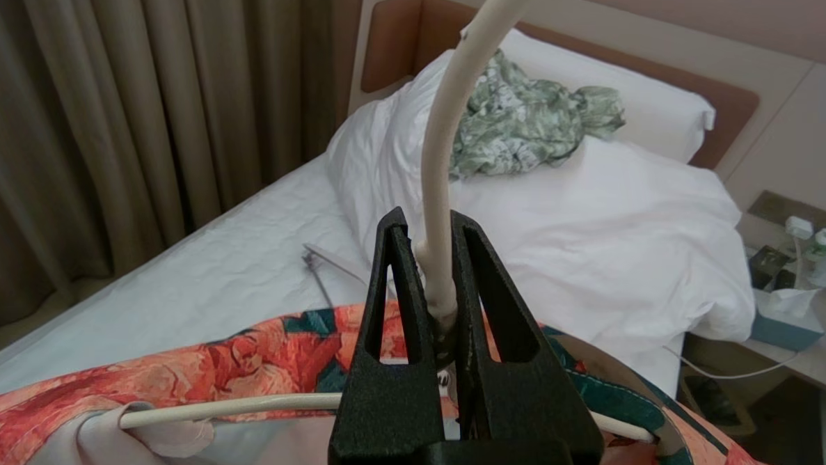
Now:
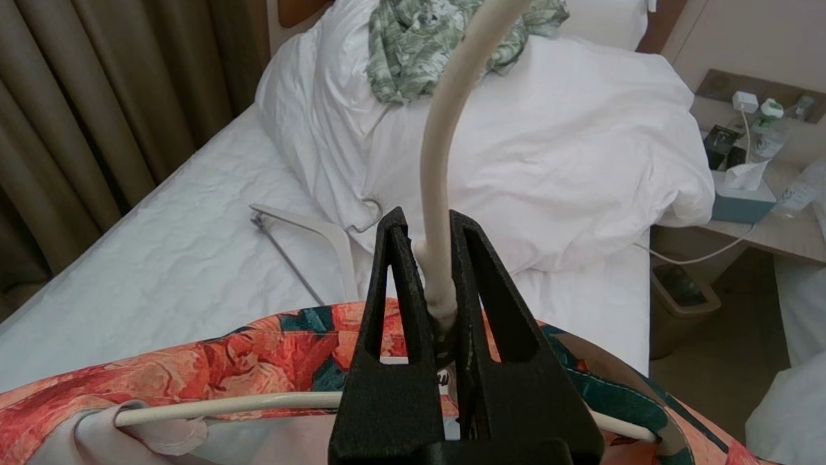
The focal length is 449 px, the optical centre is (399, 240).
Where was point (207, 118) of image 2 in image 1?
[279, 160]
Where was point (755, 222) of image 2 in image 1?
[799, 350]
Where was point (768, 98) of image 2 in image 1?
[824, 228]
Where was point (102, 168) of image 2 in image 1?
[180, 187]
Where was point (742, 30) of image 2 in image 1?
[799, 159]
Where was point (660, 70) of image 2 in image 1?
[709, 185]
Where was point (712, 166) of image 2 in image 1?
[757, 285]
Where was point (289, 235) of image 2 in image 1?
[334, 277]
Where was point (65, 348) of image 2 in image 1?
[119, 340]
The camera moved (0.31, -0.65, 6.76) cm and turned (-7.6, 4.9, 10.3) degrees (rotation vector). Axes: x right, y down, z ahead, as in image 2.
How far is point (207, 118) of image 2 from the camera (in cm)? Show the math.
In image 1: (279, 160)
Lens distortion: small
With the camera's turn undone = (279, 160) rotated by (7.6, -4.9, -10.3) degrees = (214, 122)
Shift in x = 214 - 207 = 7 px, too small to triangulate
Depth ≈ 180.5 cm
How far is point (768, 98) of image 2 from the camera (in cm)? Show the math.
In image 1: (824, 228)
Lens distortion: small
With the camera's turn undone = (824, 228) rotated by (7.6, -4.9, -10.3) degrees = (752, 102)
Shift in x = 752 - 768 = -16 px
Pixels from centre = 752 - 399 = 353 px
Depth = (focal length · move right - pixels from centre · move ahead) / shift = (449 · 0.31 - 353 · 6.76) / (-16) = (139.19 - 2386.28) / (-16) = -2247.09 / (-16) = 140.4 cm
